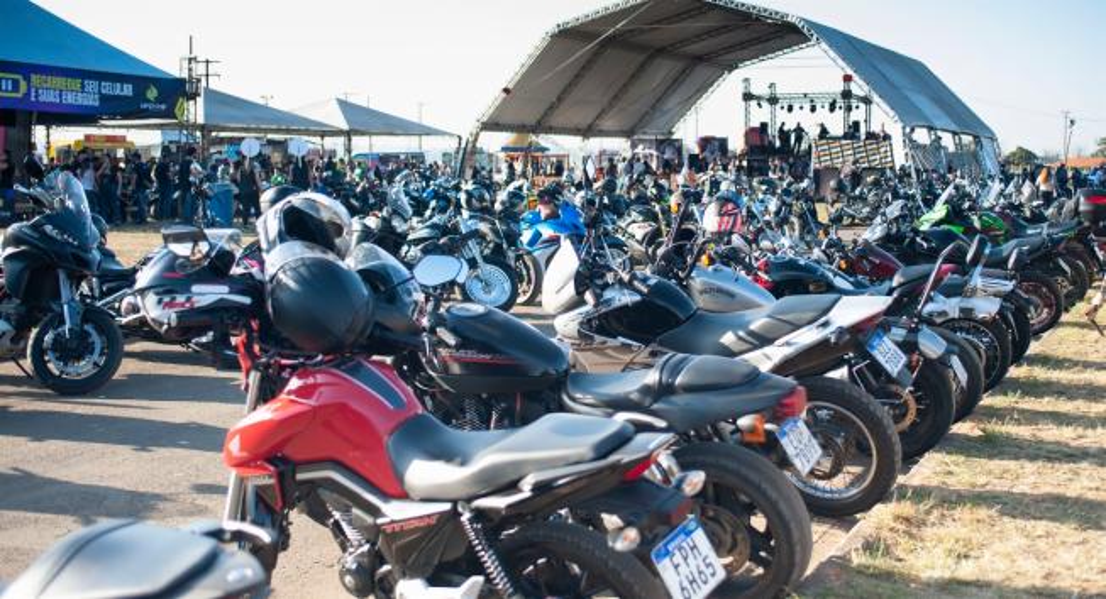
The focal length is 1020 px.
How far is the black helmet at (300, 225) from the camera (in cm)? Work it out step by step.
Edge pixels: (256, 224), (353, 230)
Actual size ≈ 32.1 cm
Size in the image = √((353 − 256)² + (230 − 224)²) = 97 px
Depth = focal length × actual size / size in the image = 1020 × 32.1 / 97 = 337.5 cm
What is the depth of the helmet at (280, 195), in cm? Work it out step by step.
Edge pixels: (261, 214), (302, 190)
Actual size ≈ 24.0 cm
Size in the image = √((302 − 261)² + (214 − 190)²) = 48 px
Depth = focal length × actual size / size in the image = 1020 × 24.0 / 48 = 510.0 cm
